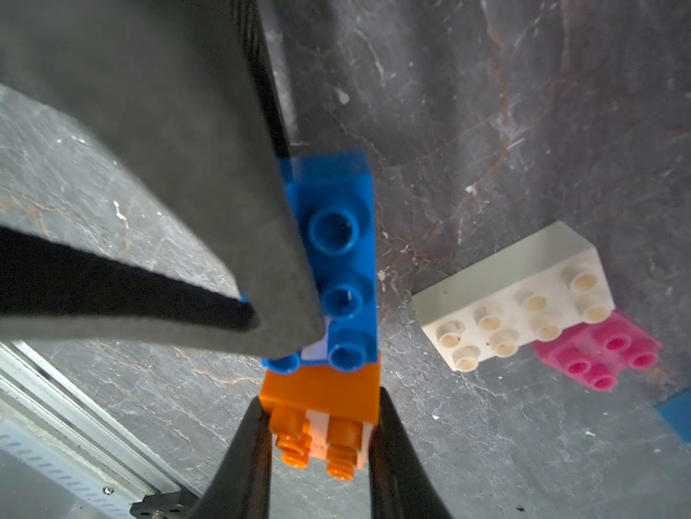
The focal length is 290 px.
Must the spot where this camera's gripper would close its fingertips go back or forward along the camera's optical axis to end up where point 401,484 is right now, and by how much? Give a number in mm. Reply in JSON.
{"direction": "back", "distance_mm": 31}

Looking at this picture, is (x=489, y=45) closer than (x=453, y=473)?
Yes

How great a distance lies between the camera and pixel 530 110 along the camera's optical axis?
10.0 centimetres

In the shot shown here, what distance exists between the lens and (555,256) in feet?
0.365

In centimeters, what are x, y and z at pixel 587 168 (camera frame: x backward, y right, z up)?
(-11.1, 8.3, 3.0)

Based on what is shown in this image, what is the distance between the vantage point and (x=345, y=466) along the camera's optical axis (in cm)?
8.6

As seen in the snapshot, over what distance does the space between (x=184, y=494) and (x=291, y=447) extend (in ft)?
0.855

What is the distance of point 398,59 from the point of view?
0.090 meters

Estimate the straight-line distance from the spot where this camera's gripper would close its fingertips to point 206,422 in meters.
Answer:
0.144

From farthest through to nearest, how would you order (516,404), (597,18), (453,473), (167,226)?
(453,473) > (516,404) > (167,226) > (597,18)

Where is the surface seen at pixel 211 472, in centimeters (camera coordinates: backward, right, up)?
(-23.4, -11.2, -16.4)

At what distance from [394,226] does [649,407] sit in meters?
0.184

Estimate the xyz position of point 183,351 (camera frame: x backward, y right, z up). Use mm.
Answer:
(-158, -94, -49)

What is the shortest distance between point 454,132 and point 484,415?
160 mm

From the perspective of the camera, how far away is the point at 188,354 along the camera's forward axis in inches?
6.24

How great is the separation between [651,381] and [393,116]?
190 millimetres

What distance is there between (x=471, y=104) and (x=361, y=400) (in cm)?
9.2

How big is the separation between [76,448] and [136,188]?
240 millimetres

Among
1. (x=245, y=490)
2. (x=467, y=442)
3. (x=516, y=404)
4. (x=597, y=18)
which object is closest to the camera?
(x=245, y=490)

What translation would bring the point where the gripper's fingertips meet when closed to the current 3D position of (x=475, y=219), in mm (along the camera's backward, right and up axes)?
(-24, 61, 63)

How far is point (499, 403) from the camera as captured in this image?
0.182 meters

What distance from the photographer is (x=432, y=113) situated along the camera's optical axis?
0.324ft

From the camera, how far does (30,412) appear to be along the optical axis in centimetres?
19.1

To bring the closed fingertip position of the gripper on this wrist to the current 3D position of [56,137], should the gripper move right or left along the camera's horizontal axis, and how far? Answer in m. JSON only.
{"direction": "left", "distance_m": 0.098}

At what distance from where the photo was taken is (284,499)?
0.841ft

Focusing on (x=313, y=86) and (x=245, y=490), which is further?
(x=313, y=86)

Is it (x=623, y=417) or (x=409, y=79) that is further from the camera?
(x=623, y=417)
